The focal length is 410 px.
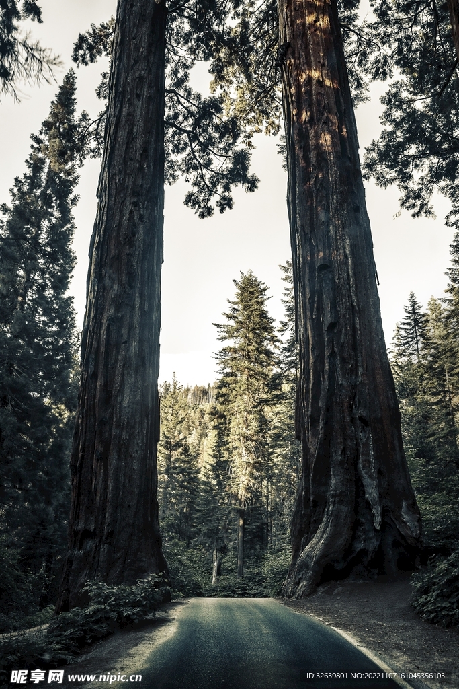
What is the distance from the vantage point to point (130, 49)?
7.02 meters

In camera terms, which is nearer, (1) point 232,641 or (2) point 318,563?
(1) point 232,641

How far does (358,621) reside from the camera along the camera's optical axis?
3.65m

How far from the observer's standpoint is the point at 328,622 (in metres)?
3.60

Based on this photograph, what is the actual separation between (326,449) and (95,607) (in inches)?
132

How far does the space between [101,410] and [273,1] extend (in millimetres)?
12106

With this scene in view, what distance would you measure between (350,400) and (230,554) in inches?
1040

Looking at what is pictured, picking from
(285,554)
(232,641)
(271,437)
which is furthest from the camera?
(271,437)

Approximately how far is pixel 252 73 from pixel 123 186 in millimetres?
8785

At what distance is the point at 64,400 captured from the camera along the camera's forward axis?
18.8 metres

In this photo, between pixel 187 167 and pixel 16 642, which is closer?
pixel 16 642

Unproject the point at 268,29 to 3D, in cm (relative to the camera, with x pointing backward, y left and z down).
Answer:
(-1153, -110, -888)

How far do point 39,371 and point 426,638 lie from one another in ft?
58.1

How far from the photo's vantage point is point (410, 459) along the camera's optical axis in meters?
18.1

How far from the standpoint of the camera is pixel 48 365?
18.0 metres

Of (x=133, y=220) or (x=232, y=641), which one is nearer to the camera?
(x=232, y=641)

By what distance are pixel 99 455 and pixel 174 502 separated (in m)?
34.0

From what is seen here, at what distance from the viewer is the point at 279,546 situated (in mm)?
22688

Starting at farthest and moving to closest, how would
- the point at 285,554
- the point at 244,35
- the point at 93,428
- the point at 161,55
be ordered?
the point at 285,554 > the point at 244,35 > the point at 161,55 > the point at 93,428

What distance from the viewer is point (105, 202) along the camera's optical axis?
613 cm

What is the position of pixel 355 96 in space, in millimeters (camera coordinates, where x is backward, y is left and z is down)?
(-12102, -3730, -7350)

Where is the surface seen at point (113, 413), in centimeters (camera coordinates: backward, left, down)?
(-515, 146, 87)

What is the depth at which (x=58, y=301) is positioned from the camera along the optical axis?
19609 millimetres
